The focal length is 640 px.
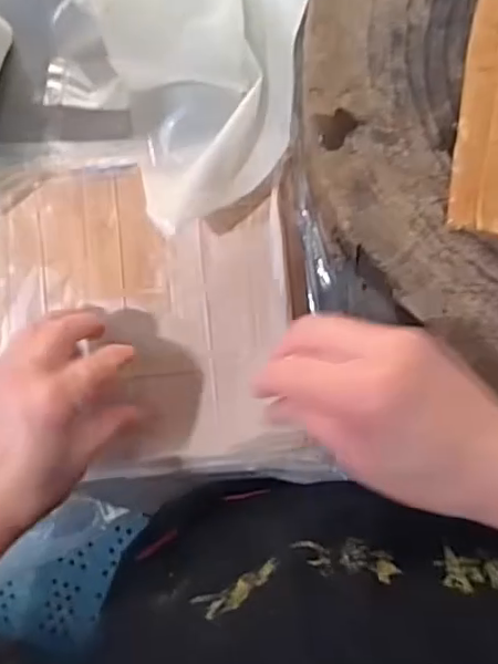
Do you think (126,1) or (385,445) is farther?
(126,1)

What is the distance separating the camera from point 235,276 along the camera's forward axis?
42.6 cm

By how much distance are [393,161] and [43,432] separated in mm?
231

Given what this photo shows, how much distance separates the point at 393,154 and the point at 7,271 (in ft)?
0.860

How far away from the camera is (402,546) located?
29.9 centimetres

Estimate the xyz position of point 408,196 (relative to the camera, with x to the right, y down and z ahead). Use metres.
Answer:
(0.083, -0.071, 0.342)

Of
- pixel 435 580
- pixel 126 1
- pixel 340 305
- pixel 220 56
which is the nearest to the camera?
pixel 435 580

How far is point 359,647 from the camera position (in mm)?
222

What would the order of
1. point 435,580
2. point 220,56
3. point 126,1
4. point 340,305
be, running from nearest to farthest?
point 435,580 → point 126,1 → point 220,56 → point 340,305

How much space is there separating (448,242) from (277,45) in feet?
0.573

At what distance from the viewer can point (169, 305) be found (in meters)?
0.428

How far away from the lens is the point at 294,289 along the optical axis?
42.9 centimetres

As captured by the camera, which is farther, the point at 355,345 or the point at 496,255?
the point at 496,255

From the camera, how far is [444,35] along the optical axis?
346 millimetres

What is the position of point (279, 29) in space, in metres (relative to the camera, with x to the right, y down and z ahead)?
(0.018, -0.191, 0.406)

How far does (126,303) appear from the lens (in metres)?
0.426

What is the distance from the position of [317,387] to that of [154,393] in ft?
0.516

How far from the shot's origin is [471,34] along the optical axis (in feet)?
1.137

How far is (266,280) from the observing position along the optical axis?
421mm

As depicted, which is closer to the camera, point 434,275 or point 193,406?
point 434,275

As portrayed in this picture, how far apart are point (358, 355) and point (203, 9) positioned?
22.8 centimetres

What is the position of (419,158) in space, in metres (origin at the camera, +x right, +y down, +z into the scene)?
(0.089, -0.091, 0.343)

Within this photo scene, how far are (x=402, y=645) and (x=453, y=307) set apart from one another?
0.567ft
